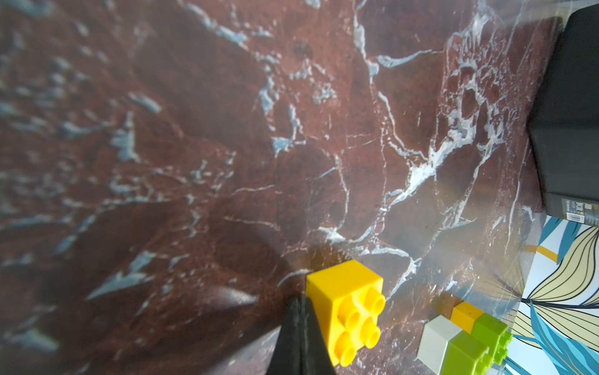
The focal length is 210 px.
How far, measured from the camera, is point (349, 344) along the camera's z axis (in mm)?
91

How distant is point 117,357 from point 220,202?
52mm

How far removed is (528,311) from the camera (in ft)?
1.653

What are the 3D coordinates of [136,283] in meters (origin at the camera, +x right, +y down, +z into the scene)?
(-0.048, 0.027, 0.062)

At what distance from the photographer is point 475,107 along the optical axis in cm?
16.2

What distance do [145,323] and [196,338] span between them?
1.8cm

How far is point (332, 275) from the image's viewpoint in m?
0.099

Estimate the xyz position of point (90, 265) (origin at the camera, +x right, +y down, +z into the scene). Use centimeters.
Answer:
(-5.5, 1.9, 5.5)

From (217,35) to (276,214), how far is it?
0.058 m

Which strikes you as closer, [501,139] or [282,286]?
[282,286]

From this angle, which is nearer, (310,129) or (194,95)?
(194,95)

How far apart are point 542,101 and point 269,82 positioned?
1.082ft

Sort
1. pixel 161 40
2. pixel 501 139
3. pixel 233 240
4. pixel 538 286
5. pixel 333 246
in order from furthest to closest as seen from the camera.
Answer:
pixel 538 286, pixel 501 139, pixel 333 246, pixel 233 240, pixel 161 40

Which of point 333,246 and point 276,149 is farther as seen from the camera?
point 333,246

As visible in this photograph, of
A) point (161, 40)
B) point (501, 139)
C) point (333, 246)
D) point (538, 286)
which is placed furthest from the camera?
point (538, 286)

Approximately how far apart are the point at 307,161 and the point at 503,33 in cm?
20.2

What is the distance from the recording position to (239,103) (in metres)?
0.068

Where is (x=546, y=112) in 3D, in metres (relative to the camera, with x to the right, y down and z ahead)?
(0.270, -0.076, 0.227)

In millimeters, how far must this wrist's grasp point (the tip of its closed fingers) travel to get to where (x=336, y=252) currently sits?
29

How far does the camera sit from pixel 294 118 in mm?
80

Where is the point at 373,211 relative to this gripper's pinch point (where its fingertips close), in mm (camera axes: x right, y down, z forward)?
(42, -37, 22)

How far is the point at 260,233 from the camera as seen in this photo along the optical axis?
3.19 inches

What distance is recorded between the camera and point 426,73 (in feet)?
0.390

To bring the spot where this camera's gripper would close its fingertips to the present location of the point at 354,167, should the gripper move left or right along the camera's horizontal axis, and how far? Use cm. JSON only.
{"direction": "right", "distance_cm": 2.7}

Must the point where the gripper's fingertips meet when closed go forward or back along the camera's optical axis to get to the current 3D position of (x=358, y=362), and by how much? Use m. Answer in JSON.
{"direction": "forward", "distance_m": 0.044}

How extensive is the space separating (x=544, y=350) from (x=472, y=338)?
1.845 feet

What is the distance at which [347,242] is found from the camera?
0.109 metres
